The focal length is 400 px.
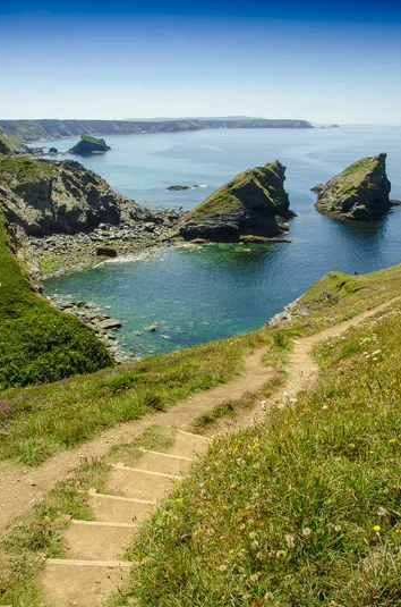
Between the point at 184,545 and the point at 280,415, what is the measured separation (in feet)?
13.0

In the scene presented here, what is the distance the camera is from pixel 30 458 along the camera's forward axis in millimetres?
11661

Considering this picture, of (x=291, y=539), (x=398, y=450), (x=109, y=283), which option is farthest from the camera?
(x=109, y=283)

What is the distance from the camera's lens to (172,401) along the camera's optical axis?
16.1 meters

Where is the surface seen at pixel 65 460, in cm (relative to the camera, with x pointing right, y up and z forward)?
(-402, -465, 1174)

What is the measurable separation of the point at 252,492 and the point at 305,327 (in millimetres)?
25782

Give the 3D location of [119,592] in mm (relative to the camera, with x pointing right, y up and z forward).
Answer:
(-1195, -4270, 5800)

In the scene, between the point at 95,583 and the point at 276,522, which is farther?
the point at 95,583

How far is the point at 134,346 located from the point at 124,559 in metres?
45.2

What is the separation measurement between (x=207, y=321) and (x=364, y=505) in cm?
5533

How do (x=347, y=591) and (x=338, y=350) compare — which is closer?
(x=347, y=591)

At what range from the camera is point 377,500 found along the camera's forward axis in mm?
5319

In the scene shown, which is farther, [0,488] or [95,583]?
[0,488]

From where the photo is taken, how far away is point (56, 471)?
36.4ft

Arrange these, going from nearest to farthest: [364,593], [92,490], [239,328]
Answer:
1. [364,593]
2. [92,490]
3. [239,328]

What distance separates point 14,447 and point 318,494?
10290 mm

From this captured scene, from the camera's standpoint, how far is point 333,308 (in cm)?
4052

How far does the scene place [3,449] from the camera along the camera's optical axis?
12198mm

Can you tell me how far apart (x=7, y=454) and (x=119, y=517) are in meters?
5.21

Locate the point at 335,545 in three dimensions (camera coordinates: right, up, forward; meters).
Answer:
(1.71, -3.06, 4.99)

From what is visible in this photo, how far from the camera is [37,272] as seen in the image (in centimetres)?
6533

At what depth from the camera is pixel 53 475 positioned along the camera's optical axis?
1084 cm

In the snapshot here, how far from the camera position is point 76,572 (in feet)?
22.6
